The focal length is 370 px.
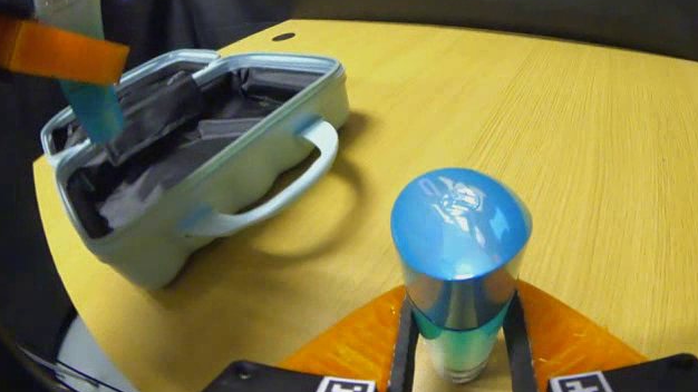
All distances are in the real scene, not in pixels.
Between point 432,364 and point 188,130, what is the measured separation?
0.42 meters

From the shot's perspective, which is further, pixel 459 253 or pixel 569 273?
pixel 569 273

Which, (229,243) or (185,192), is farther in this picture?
(229,243)

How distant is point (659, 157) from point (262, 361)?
416 mm

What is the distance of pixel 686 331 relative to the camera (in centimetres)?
14.8

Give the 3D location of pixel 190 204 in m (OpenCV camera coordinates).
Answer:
(-0.128, 0.013, 0.266)

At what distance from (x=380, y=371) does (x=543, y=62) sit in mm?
537

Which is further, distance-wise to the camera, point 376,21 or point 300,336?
point 376,21

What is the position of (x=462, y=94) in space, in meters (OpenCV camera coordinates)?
(0.142, -0.148, 0.424)

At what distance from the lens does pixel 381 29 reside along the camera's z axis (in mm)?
667

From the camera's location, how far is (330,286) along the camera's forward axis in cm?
26.7

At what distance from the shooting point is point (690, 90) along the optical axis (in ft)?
1.04

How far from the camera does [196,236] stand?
267 millimetres

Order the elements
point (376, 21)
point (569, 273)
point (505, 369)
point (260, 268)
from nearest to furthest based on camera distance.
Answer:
point (505, 369), point (569, 273), point (260, 268), point (376, 21)

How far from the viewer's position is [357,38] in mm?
645

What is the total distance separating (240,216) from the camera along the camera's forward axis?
271 mm

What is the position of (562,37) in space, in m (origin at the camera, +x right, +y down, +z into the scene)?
(0.375, -0.323, 0.501)

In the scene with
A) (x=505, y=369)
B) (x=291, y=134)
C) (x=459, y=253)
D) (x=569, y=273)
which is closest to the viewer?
(x=459, y=253)

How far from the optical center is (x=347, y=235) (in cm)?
30.1

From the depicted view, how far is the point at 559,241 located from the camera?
0.24m

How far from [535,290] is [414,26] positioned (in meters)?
0.69

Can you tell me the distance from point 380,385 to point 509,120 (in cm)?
36.1

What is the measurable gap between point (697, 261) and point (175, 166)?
539 mm
